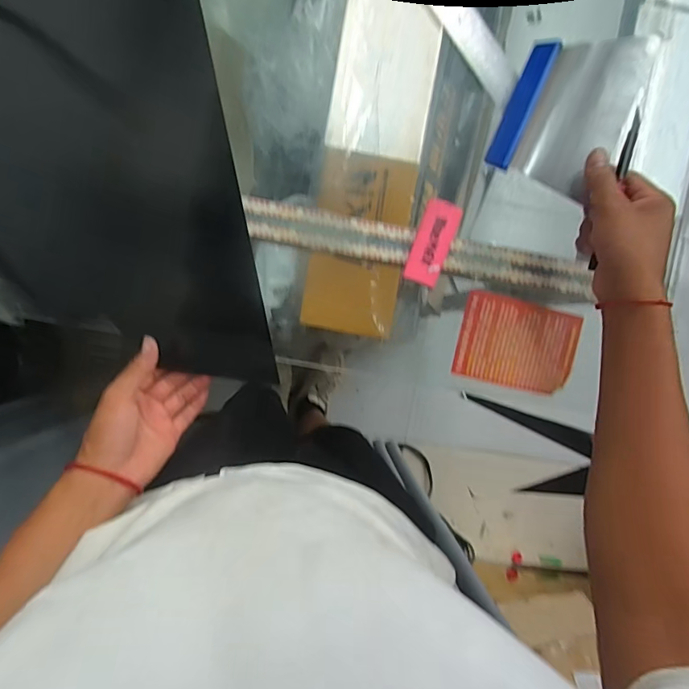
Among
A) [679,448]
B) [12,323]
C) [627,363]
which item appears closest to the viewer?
[679,448]

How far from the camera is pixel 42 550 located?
0.350 m

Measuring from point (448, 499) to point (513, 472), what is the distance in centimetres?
22.0

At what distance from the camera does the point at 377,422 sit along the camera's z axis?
1413 millimetres

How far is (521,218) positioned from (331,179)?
988mm

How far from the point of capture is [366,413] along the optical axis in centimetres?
140.4

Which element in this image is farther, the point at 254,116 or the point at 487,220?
the point at 487,220

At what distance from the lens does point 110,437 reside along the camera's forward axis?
0.407 metres

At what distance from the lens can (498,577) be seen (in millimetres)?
1467

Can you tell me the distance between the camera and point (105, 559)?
0.880 ft

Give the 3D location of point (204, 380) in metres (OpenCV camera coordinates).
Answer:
(-0.156, 0.040, 0.501)

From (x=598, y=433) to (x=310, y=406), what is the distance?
3.169 ft

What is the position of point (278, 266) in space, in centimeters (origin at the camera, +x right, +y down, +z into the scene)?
(-12.9, -15.4, 87.8)

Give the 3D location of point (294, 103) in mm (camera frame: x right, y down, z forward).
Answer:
(-96, -458, 849)

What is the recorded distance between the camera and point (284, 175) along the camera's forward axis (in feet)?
2.850

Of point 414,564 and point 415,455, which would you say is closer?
point 414,564

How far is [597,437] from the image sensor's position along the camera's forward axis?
1.275 feet

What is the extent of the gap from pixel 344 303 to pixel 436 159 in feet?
1.137

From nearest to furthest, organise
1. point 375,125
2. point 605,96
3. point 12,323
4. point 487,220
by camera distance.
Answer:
point 605,96
point 375,125
point 12,323
point 487,220

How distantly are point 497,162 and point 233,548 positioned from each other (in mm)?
442

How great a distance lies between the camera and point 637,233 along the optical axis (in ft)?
1.256

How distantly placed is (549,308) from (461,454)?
100.1 cm

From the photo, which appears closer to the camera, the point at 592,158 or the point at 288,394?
the point at 592,158
